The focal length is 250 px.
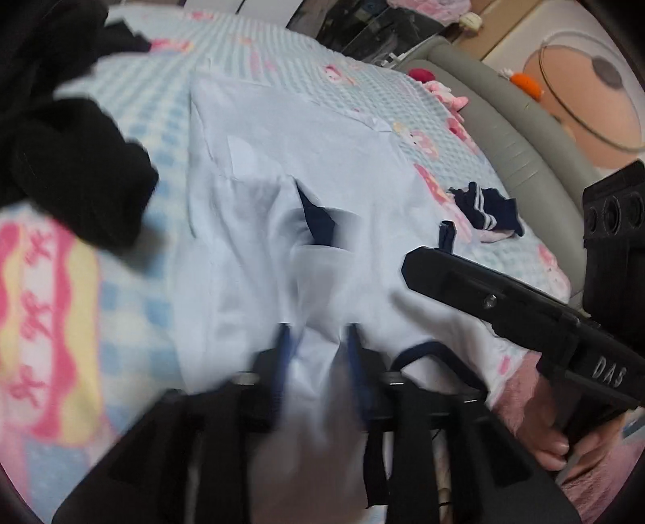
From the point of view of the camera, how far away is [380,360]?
9.6 cm

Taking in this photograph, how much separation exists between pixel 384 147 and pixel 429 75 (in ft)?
3.131

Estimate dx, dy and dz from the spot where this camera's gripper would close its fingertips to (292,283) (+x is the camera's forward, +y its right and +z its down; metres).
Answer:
(0.004, -0.013, -0.026)

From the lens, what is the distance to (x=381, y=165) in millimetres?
315

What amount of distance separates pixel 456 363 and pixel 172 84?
42.6 centimetres

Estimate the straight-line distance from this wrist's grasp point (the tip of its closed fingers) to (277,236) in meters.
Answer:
0.058

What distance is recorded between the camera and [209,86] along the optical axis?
22.0 centimetres

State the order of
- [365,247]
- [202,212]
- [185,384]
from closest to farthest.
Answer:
[185,384] < [202,212] < [365,247]

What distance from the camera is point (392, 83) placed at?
76.9 cm

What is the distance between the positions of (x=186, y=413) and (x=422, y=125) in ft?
2.764

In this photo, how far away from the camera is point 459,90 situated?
2.696 ft

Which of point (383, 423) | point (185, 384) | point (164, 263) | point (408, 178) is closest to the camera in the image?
point (383, 423)

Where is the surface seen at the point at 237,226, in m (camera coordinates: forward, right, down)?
(0.137, -0.046, -0.024)

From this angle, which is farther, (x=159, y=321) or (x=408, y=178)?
(x=408, y=178)

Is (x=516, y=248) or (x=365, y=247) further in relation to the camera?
(x=516, y=248)

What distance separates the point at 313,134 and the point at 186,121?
0.143 metres

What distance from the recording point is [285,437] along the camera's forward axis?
93 mm

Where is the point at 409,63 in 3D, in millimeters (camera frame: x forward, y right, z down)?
(990, 538, -1176)

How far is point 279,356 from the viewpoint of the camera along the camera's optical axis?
9.3 cm

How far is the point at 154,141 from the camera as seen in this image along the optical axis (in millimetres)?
145

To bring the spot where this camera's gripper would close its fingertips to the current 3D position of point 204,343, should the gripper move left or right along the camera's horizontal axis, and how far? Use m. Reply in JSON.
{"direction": "left", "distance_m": 0.052}

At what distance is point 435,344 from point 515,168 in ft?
3.143

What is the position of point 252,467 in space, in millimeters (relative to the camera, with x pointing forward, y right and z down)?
(79, -28, 87)

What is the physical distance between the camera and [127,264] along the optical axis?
9.7 cm

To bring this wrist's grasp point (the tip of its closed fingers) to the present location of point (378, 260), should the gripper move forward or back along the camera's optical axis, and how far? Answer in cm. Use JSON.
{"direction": "forward", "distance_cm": 5.5}

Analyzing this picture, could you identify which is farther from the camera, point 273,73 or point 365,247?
point 273,73

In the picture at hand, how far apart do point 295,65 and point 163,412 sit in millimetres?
702
